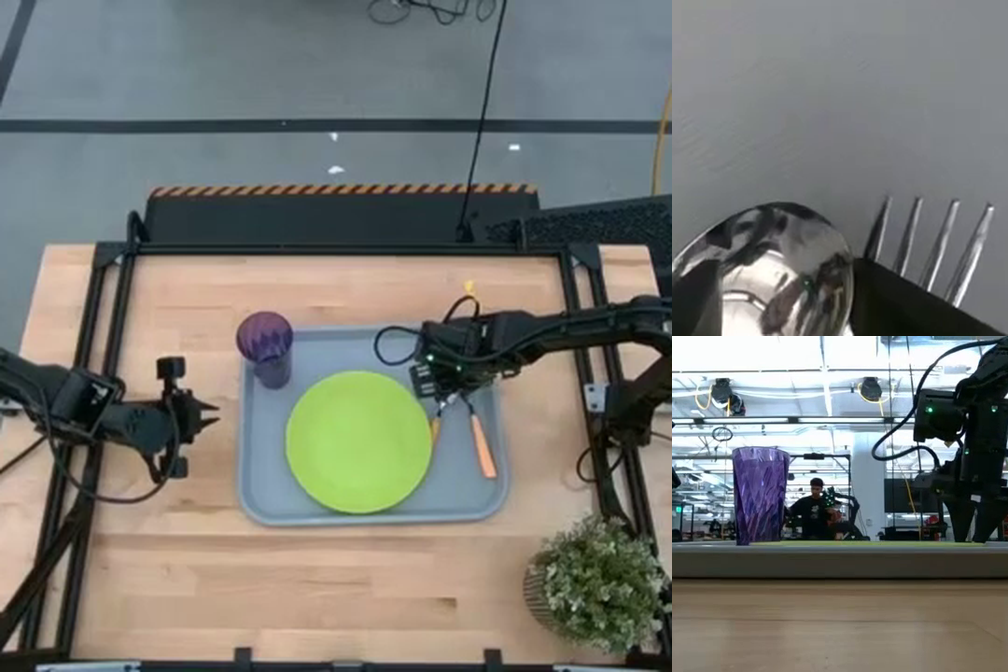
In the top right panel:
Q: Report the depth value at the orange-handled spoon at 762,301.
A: About 111 millimeters.
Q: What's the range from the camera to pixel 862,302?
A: About 96 millimeters.
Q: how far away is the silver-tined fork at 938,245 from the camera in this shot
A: About 123 millimeters.
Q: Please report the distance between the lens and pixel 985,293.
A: About 124 millimeters.
